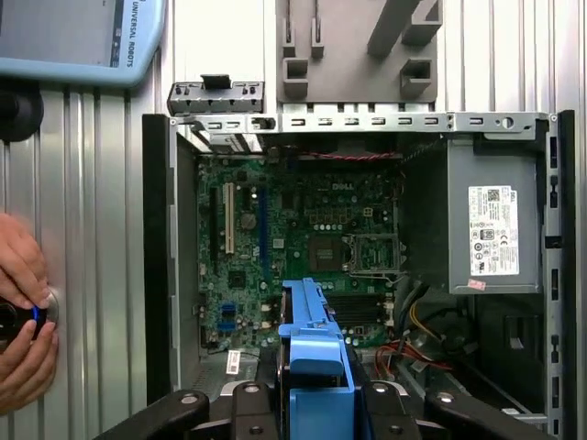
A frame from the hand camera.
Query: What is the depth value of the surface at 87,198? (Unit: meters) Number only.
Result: 0.471
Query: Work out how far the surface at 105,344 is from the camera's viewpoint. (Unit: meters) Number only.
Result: 0.473
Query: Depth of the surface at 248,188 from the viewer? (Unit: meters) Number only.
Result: 0.450
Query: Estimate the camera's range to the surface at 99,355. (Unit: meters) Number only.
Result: 0.474
